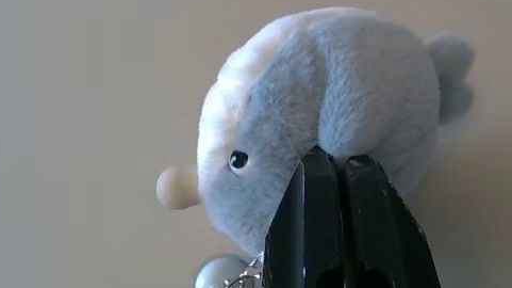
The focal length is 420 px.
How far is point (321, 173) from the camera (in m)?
0.10
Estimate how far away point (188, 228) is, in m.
0.17
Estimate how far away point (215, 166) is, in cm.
12.0
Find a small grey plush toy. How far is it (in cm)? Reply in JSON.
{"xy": [342, 80], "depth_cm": 11.3}
